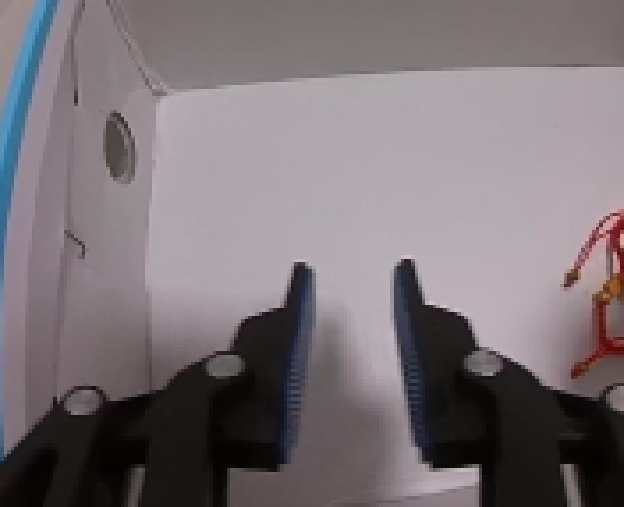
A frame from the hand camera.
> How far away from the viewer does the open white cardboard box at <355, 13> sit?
Its depth is about 20 cm.
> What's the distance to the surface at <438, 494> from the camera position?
18 cm or so.
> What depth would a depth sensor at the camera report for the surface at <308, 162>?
Estimated at 23 cm.
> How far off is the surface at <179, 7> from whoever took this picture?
Approximately 18 cm.
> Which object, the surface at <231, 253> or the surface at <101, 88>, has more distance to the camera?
That would be the surface at <231, 253>.
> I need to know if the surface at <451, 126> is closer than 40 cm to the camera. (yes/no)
yes
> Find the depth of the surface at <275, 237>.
About 22 cm from the camera.
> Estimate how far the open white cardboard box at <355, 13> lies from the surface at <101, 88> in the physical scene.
Roughly 12 cm.
